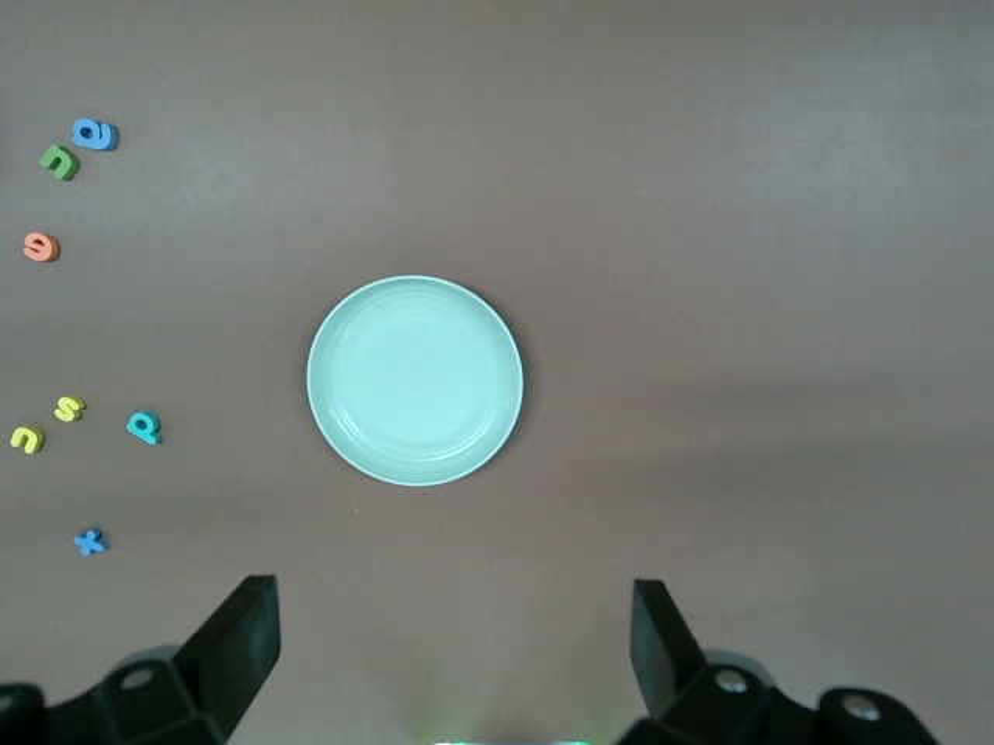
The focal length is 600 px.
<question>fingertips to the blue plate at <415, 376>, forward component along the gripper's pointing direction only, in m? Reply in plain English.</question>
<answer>Along the gripper's pointing direction, the blue plate at <415, 376> lies ahead of the fingertips by 0.415 m.</answer>
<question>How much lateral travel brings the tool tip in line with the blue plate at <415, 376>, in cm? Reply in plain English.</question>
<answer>Compared with the fingertips, the blue plate at <415, 376> sits off to the side by 6.7 cm left.</answer>
